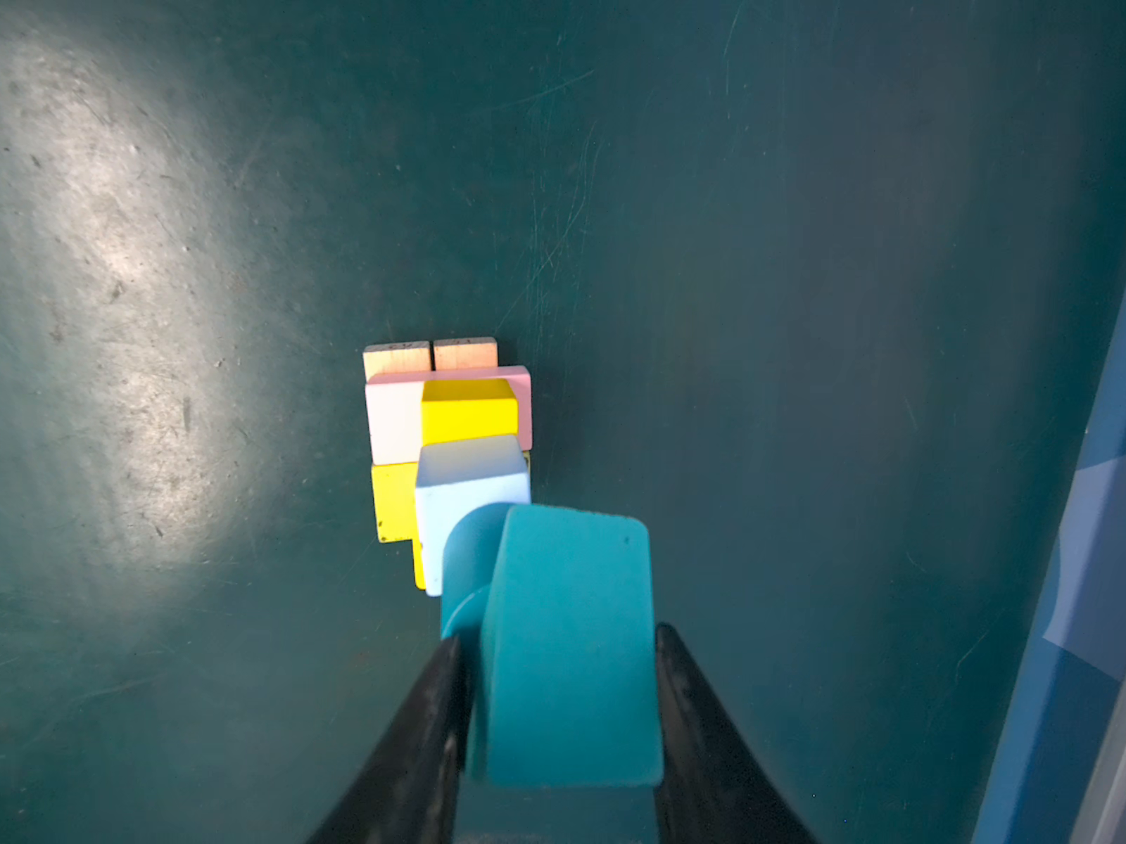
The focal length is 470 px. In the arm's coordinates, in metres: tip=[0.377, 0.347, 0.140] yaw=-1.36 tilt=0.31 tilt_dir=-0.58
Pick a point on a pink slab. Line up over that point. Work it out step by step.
Pink slab: pixel (392, 391)
Going straight down, the gripper lands at: (540, 657)
Error right in the image ≈ -0.033 m
Error up in the image ≈ 0.029 m
Image right, in the arm's axes = (cos(yaw), sin(yaw)) = (cos(-1.36), sin(-1.36)) = (0.209, -0.978)
Image up, in the arm's axes = (-sin(yaw), cos(yaw)) = (0.978, 0.209)
Move = error right · image right + error up · image up = -0.033 · (0.209, -0.978) + 0.029 · (0.978, 0.209) = (0.021, 0.038) m
Goal = tip + move = (0.377, 0.347) + (0.021, 0.038) = (0.398, 0.385) m
Distance to move = √(0.021² + 0.038²) = 0.043 m
Lined up already (within 0.02 m)? 0.043 ≥ 0.02, so no
